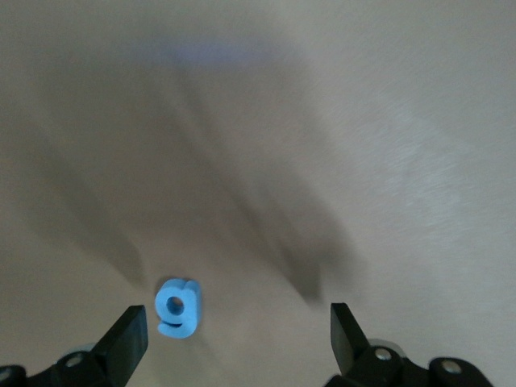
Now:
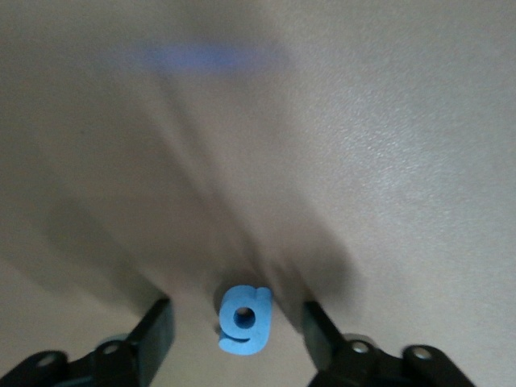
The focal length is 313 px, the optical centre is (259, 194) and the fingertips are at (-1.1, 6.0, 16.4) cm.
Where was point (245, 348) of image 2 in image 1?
[179, 332]
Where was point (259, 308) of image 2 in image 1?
[186, 299]
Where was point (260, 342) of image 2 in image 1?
[190, 327]
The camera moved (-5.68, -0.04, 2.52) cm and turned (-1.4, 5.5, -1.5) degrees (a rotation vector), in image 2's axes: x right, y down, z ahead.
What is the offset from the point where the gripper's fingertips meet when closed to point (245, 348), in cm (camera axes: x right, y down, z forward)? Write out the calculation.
In image 1: (179, 332)
Lens distortion: small
Corrected for the turn = (179, 332) rotated by (1.4, -5.5, 1.5) degrees = (144, 324)
Shift in x = 144 - 245 = -101 px
Pixels from centre = 144 - 259 = -115 px
Depth = (focal length · move right - pixels from centre · move ahead) / shift = (313 · (-5.68) - (-115) · 2.52) / (-101) = (-1777.84 - (-289.8)) / (-101) = -1488.04 / (-101) = 14.7 cm
Right of the camera = (x - centre x) · depth / focal length = (245 - 259) · 14.7 / 313 = -0.7 cm
Down from the camera = (y - centre y) · depth / focal length = (348 - 194) · 14.7 / 313 = 7.2 cm
Offset = (right, down, depth) - fingertips = (-0.7, 7.2, 14.7) - (-1.1, 6.0, 16.4) = (0.4, 1.2, -1.7) cm
Between the fingers? maybe
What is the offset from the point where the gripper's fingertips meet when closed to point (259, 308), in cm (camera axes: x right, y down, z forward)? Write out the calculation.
In image 1: (186, 299)
Lens distortion: small
Corrected for the turn = (186, 299) rotated by (1.4, -5.5, 1.5) degrees = (151, 291)
Shift in x = 151 - 259 = -108 px
Pixels from centre = 151 - 259 = -108 px
Depth = (focal length · move right - pixels from centre · move ahead) / shift = (313 · (-5.68) - (-108) · 2.52) / (-108) = (-1777.84 - (-272.16)) / (-108) = -1505.68 / (-108) = 13.9 cm
Right of the camera = (x - centre x) · depth / focal length = (259 - 259) · 13.9 / 313 = 0.0 cm
Down from the camera = (y - centre y) · depth / focal length = (308 - 194) · 13.9 / 313 = 5.1 cm
Offset = (right, down, depth) - fingertips = (0.0, 5.1, 13.9) - (-1.1, 6.0, 16.4) = (1.1, -0.9, -2.5) cm
Between the fingers? maybe
